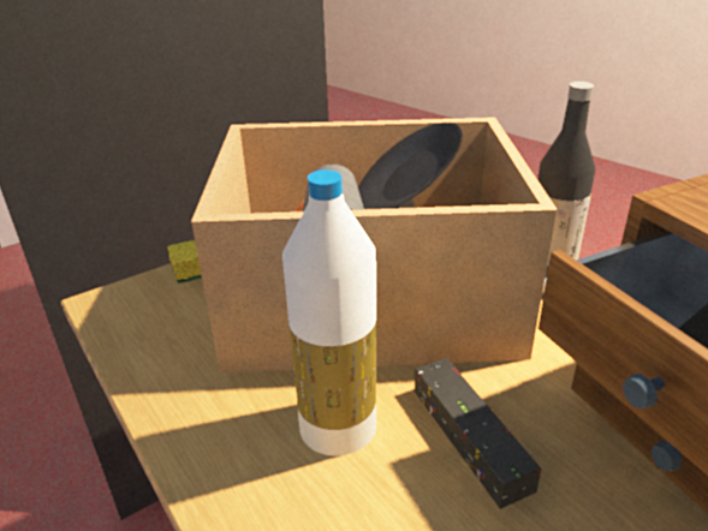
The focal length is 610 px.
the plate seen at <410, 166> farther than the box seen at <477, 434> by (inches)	8.7
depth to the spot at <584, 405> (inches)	28.1
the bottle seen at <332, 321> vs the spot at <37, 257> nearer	bottle seen at <332, 321>
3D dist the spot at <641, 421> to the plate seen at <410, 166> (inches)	17.3
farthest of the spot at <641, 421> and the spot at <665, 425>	spot at <641, 421>
